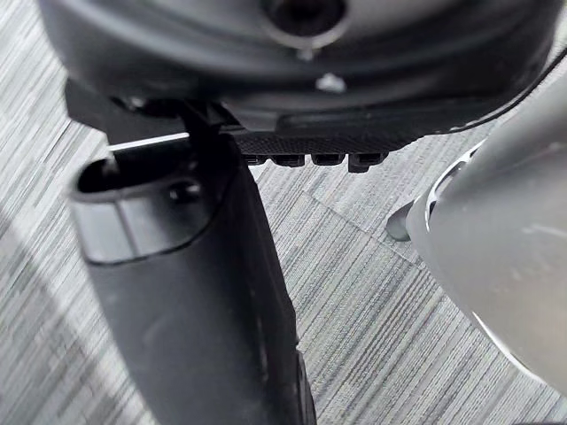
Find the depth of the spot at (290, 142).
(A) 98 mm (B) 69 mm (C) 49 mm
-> (B)
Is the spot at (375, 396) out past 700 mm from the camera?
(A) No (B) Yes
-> (A)
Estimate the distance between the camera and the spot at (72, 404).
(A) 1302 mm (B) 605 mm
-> (B)
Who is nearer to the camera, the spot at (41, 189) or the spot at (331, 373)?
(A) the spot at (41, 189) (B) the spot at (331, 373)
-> (B)
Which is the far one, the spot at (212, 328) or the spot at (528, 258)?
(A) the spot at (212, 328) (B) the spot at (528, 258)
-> (B)
